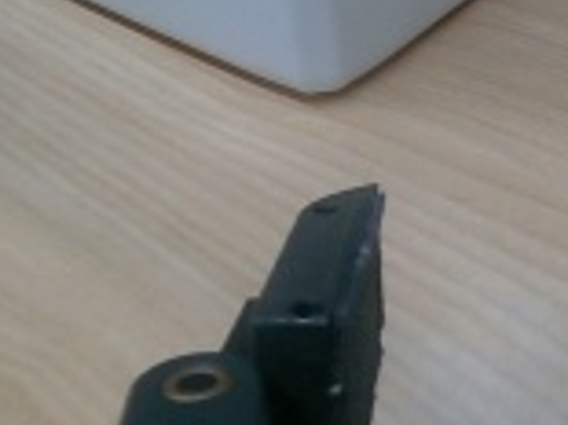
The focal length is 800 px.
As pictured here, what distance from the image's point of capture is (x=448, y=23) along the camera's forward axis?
25.2 cm

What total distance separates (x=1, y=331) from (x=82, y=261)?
0.077 ft

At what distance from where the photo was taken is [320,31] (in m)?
0.211

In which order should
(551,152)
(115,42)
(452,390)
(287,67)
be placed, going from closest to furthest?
(452,390), (551,152), (287,67), (115,42)

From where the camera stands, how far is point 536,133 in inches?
8.18

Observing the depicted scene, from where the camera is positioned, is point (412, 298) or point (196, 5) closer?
point (412, 298)

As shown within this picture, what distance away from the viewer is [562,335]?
6.35 inches

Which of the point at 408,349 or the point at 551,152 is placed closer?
the point at 408,349

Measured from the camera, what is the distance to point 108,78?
0.841 ft

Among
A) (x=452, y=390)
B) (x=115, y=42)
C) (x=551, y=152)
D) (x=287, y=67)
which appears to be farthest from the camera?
(x=115, y=42)

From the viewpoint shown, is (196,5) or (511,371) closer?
(511,371)

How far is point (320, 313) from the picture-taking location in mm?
76

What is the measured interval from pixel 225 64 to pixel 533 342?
13.6cm

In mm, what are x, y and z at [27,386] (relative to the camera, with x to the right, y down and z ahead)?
(-52, 36, 177)

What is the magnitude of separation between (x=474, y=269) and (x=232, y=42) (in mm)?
99

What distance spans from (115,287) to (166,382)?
122 millimetres

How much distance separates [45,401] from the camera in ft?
0.569

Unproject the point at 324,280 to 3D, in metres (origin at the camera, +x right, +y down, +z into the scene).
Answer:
(0.004, 0.007, 0.081)

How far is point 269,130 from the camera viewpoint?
0.742 ft

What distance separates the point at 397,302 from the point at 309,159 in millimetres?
55

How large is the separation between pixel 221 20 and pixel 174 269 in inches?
2.98

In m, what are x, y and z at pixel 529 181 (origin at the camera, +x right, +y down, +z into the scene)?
(0.062, -0.008, 0.195)

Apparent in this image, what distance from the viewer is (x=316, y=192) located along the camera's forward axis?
20.5 centimetres
